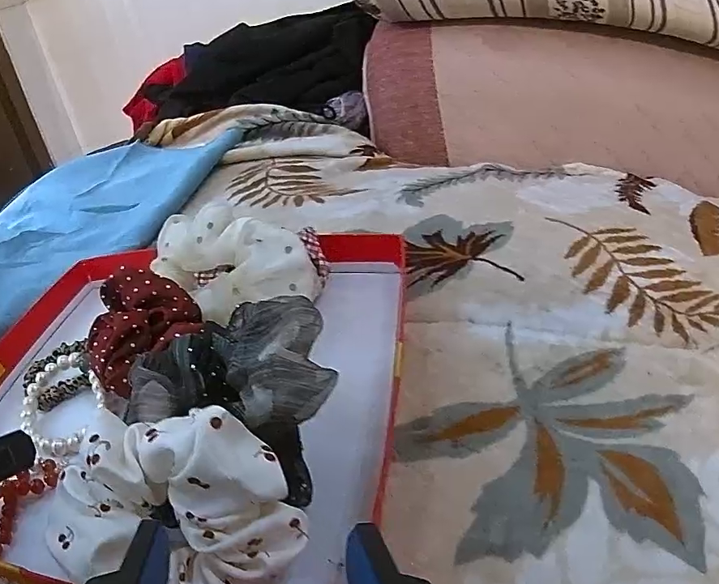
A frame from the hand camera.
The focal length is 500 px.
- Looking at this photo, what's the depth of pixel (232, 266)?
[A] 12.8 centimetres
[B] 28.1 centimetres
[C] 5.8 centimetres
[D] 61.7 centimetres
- [B] 28.1 centimetres
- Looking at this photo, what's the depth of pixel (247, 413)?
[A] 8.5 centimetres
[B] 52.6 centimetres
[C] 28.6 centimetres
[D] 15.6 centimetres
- [D] 15.6 centimetres
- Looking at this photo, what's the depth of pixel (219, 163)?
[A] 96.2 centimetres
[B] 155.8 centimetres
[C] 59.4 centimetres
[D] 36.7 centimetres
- [C] 59.4 centimetres
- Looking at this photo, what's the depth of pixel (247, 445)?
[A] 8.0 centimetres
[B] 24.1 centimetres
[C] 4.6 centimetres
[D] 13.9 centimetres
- [D] 13.9 centimetres
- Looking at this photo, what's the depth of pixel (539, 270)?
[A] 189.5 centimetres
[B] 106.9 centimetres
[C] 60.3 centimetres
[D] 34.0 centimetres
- [D] 34.0 centimetres
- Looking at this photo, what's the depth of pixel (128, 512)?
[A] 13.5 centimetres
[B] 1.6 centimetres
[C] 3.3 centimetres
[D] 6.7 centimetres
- [A] 13.5 centimetres
